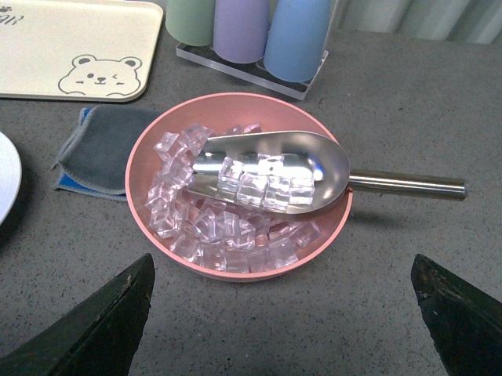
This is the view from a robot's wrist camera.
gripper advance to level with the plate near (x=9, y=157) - 23.0 cm
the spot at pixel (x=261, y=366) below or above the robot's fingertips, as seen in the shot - below
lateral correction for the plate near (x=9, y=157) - left
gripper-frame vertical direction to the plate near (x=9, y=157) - down
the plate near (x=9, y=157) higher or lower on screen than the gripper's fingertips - higher
